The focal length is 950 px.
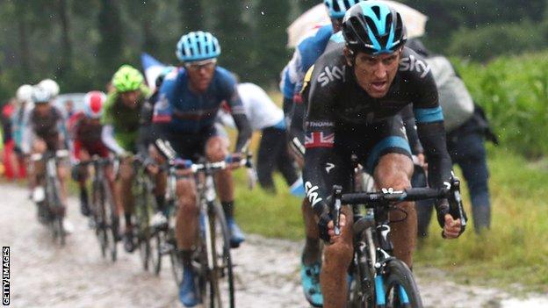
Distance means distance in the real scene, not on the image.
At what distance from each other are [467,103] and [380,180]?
11.5 feet

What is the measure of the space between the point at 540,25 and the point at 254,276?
41547 mm

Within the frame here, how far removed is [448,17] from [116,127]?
43.2 m

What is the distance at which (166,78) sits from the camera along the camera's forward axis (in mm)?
7520

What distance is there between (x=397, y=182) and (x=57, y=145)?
903cm

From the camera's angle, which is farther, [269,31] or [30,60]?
[30,60]

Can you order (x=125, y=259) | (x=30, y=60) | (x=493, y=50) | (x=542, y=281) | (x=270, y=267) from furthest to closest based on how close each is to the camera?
(x=30, y=60) > (x=493, y=50) > (x=125, y=259) > (x=270, y=267) > (x=542, y=281)

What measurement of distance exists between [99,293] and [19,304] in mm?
733

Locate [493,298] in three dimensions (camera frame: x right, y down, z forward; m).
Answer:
(1.59, 1.04, 6.85)

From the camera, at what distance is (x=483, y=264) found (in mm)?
7918

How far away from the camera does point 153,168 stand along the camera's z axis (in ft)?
26.1

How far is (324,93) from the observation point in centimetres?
454

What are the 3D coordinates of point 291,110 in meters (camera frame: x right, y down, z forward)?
(0.11, -0.29, 6.25)

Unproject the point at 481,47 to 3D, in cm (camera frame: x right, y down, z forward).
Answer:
(1053, -539, 4812)

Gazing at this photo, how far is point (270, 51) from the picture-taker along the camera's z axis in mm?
51219

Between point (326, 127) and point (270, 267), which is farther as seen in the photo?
point (270, 267)

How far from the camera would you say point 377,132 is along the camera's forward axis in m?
5.05

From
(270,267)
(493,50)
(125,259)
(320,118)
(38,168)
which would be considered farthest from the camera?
(493,50)

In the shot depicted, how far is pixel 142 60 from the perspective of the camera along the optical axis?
1209cm

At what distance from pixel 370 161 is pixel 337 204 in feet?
3.03

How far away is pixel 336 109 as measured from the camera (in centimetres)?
471

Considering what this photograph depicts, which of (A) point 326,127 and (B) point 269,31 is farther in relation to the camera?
(B) point 269,31

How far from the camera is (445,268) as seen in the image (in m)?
7.97
